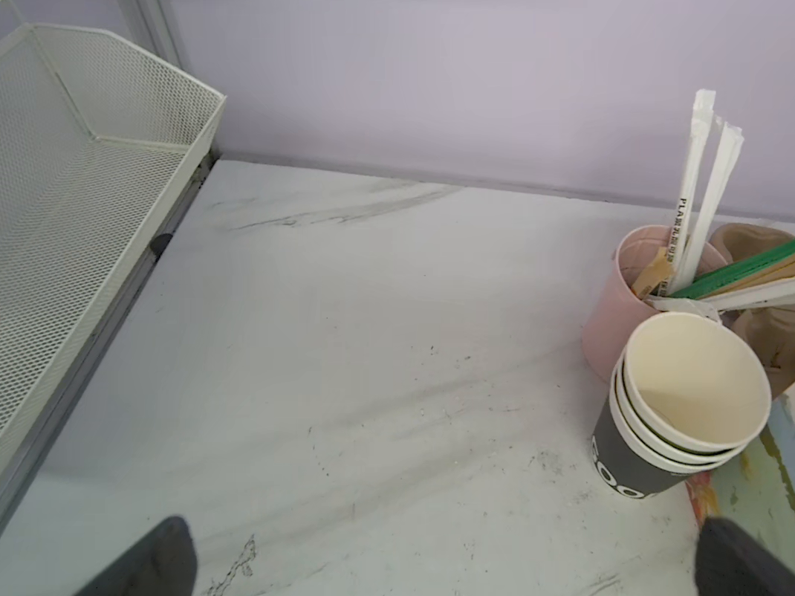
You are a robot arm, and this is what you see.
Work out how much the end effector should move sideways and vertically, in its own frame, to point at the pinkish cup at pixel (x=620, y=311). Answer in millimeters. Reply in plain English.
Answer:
The alignment correction needed for the pinkish cup at pixel (x=620, y=311) in the gripper's own frame is 143 millimeters to the right and 129 millimeters down.
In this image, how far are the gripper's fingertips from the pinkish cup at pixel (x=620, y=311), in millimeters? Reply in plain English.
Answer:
The gap between the jaw tips and the pinkish cup at pixel (x=620, y=311) is about 344 millimeters.
